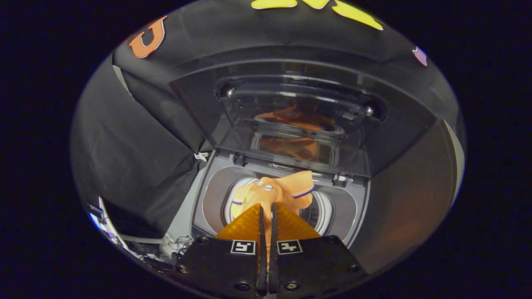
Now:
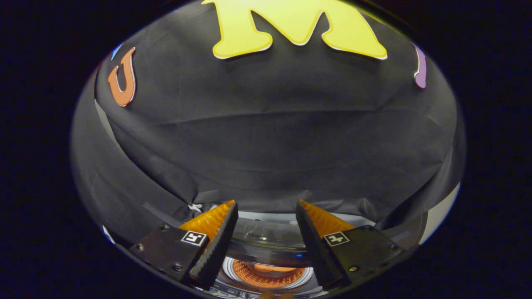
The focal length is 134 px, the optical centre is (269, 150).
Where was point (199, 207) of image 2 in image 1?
[205, 155]
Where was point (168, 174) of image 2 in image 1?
[177, 118]
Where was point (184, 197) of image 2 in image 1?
[191, 145]
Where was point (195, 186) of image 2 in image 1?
[202, 132]
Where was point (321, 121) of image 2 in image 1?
[335, 59]
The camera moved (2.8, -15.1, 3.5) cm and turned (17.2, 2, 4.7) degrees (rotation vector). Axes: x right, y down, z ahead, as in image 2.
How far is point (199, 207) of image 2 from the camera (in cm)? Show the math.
Match in image 1: (205, 155)
Lens distortion: too large to triangulate
Estimated depth ≈ 94.1 cm
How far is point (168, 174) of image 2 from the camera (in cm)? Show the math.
Match in image 1: (177, 118)
Lens distortion: too large to triangulate
Estimated depth ≈ 67.8 cm
